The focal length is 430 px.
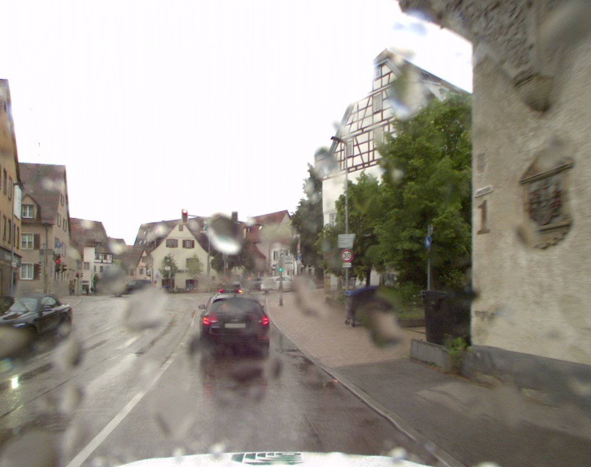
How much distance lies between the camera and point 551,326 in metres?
5.49

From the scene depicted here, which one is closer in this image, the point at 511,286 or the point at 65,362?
the point at 511,286

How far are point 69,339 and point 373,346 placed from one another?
884cm

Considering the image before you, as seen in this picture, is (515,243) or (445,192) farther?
(445,192)

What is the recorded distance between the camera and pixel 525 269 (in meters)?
5.97

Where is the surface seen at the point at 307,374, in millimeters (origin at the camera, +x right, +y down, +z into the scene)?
(188, 2588, 7692)

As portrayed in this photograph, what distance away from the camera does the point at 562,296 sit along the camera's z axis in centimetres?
537

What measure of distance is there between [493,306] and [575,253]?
5.18ft

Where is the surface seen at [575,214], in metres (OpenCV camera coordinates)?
(3.18, -0.17, 5.30)

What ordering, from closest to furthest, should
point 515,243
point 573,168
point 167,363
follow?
point 573,168
point 515,243
point 167,363

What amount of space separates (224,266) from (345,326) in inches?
1556

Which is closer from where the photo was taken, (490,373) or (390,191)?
(490,373)

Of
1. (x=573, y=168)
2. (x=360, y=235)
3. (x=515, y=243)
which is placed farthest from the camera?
(x=360, y=235)

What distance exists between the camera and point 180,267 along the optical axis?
213 feet

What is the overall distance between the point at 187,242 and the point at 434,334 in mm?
64621

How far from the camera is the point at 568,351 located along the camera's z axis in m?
5.22

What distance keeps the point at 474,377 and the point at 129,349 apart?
8.16 metres

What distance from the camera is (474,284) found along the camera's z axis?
22.9 feet

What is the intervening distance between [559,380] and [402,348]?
16.4 feet

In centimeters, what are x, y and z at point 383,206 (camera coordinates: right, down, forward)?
(345, -98, 1808)

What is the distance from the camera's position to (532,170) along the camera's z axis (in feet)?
19.6

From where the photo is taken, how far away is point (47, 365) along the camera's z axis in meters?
8.37

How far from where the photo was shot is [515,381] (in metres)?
5.94
